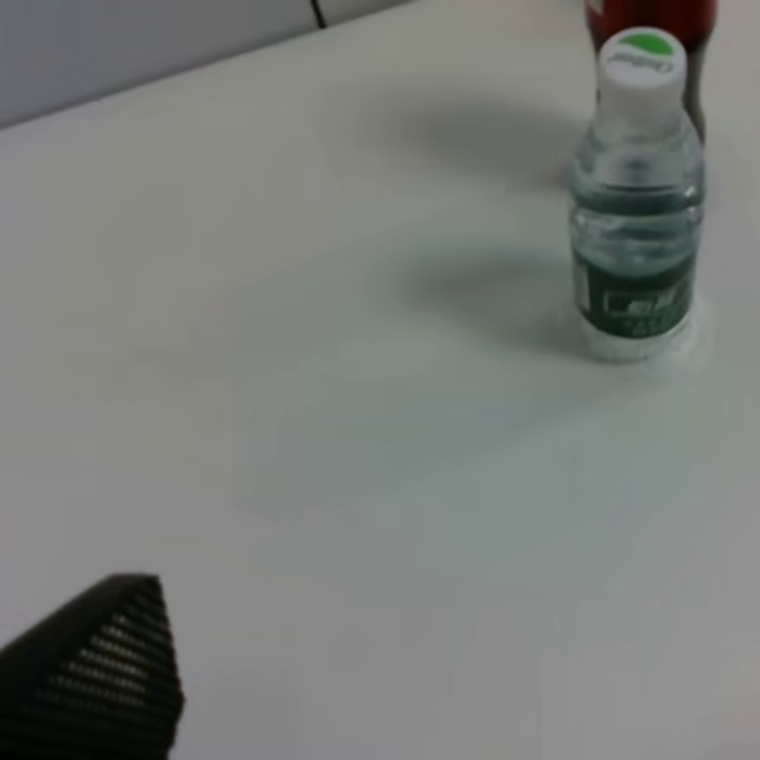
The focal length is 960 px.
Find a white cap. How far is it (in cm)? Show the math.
Location: (643, 62)
Edges: (599, 74), (686, 74)
Size in the image = 686 − 599 = 87 px
Actual size ≈ 3.2 cm
Distance from the camera = focal length × actual size ÷ size in the image = 960 × 3.2 ÷ 87 = 35.3 cm
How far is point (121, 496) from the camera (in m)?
0.444
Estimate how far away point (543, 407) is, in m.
0.457
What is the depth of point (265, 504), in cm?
43.8
